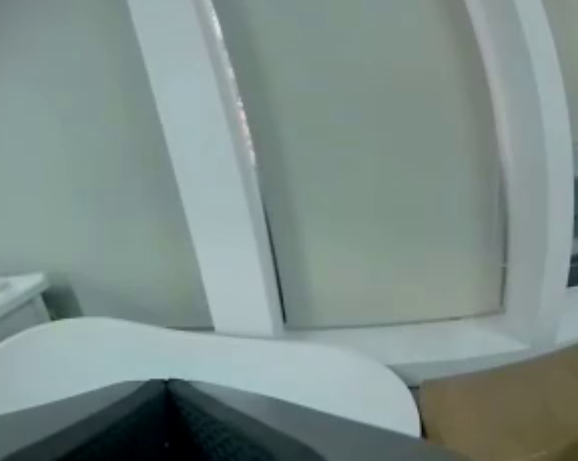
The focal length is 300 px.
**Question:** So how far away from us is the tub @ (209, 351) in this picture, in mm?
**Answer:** 998

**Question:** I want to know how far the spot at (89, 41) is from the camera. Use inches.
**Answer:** 36.1

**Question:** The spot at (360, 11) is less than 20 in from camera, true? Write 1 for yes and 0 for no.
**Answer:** 0

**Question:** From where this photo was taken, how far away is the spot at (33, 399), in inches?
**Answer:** 28.7

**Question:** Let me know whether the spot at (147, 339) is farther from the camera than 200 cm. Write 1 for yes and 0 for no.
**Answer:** 0

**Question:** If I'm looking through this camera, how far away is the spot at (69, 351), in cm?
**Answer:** 93.2

